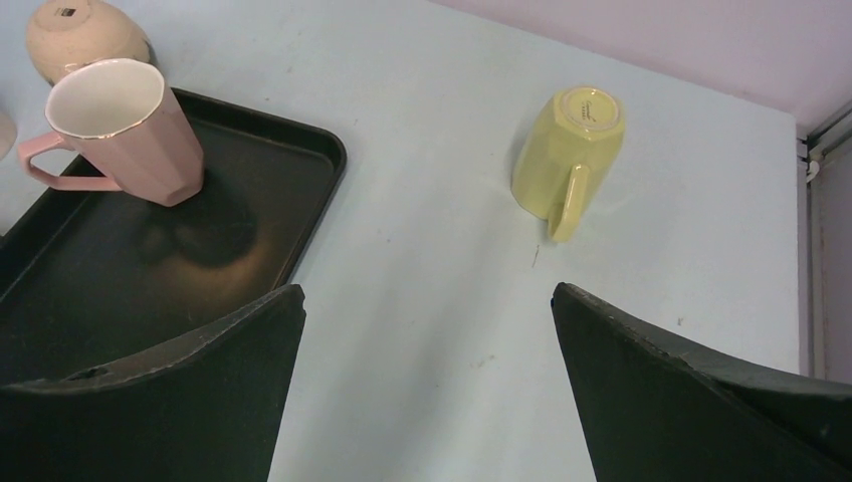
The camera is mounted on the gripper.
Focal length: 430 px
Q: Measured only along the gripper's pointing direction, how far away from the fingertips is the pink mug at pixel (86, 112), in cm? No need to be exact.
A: 21 centimeters.
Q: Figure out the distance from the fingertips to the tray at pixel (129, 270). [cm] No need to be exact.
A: I'd put it at 35 centimeters.
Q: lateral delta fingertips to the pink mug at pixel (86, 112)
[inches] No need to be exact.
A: It comes to 11 inches left.
